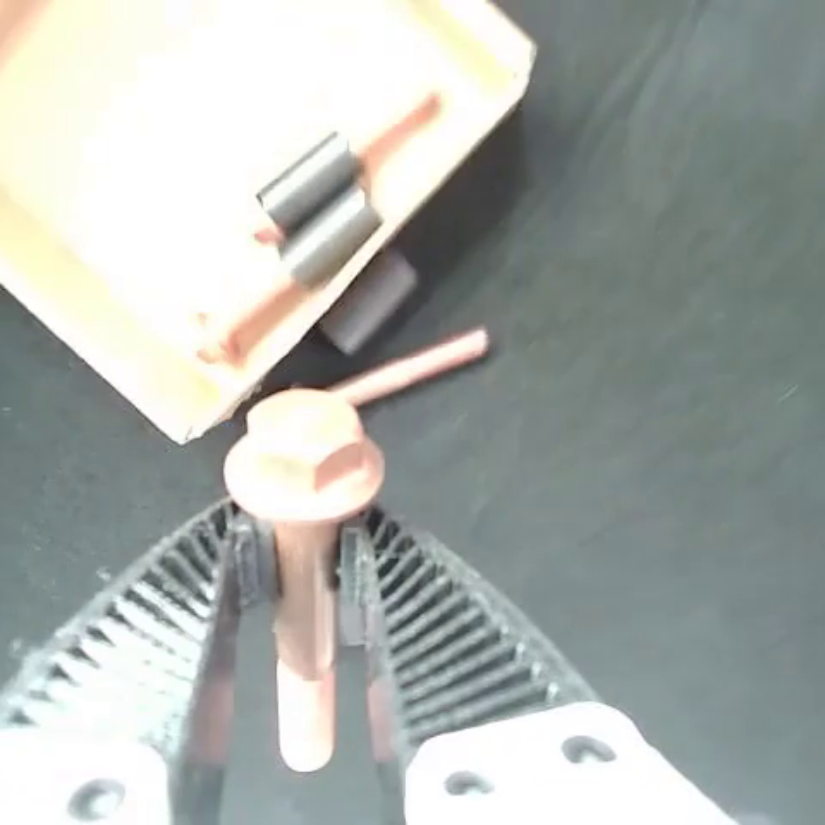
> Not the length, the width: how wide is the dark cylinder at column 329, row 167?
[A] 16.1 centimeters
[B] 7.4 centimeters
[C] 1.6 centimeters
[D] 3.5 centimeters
[C] 1.6 centimeters
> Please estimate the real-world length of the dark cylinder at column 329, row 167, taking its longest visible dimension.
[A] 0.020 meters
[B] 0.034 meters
[B] 0.034 meters
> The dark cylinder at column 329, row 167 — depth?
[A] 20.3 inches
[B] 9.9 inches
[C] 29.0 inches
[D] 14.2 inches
[B] 9.9 inches
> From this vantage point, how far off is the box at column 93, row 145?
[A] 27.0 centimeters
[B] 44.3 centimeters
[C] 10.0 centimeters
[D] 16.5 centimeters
[A] 27.0 centimeters
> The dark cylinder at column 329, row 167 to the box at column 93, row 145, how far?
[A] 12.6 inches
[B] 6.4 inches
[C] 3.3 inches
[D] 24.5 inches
[C] 3.3 inches
